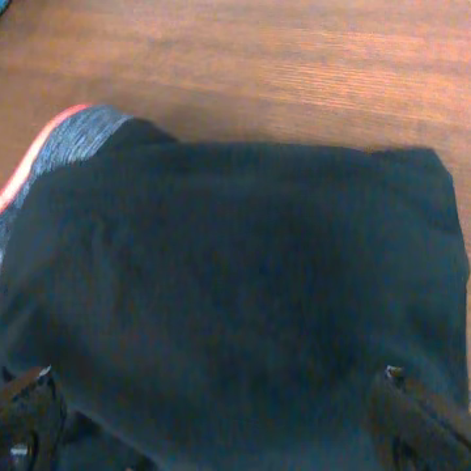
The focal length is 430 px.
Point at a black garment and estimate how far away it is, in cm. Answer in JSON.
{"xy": [233, 272], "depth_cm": 19.5}
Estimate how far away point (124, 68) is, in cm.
33.3
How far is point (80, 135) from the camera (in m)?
0.25
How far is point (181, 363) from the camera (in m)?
0.19
